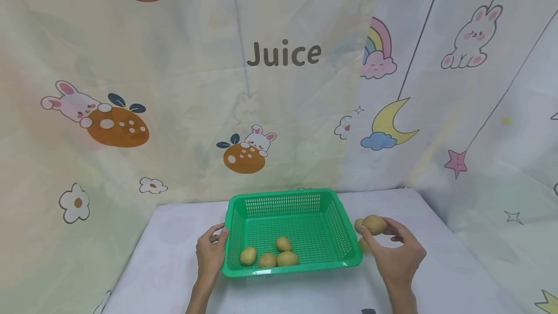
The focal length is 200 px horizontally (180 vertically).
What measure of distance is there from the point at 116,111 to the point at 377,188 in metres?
0.904

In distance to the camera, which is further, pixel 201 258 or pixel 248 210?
pixel 248 210

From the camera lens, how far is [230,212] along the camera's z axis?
24.11 inches

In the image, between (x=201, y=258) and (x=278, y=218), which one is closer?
(x=201, y=258)

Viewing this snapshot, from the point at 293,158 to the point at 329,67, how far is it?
312mm

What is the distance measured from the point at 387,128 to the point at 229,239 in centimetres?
57.8

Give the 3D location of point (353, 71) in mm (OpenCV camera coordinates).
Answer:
(191, -237, 510)

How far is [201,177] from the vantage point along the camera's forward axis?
700 millimetres

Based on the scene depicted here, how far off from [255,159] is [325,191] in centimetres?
25.9

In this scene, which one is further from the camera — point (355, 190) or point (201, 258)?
point (355, 190)

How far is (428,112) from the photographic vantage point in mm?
595

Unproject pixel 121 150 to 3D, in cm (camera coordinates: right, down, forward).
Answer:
(-42.7, -1.8, 55.7)

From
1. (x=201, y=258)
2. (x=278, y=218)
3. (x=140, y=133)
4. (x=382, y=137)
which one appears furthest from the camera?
(x=278, y=218)

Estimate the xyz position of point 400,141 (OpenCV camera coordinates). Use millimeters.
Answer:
(395, -53, 652)

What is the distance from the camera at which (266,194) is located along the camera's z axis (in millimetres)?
673

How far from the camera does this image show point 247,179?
0.715m

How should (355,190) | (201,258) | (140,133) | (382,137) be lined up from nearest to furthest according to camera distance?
(201,258)
(140,133)
(382,137)
(355,190)

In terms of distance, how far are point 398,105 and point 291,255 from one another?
0.552 metres

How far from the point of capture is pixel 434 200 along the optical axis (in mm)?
725

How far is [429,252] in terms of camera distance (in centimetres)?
64.8

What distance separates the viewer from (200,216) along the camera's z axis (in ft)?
2.402

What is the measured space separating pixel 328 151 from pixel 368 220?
0.279 metres

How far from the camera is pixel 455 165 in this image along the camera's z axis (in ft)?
2.126
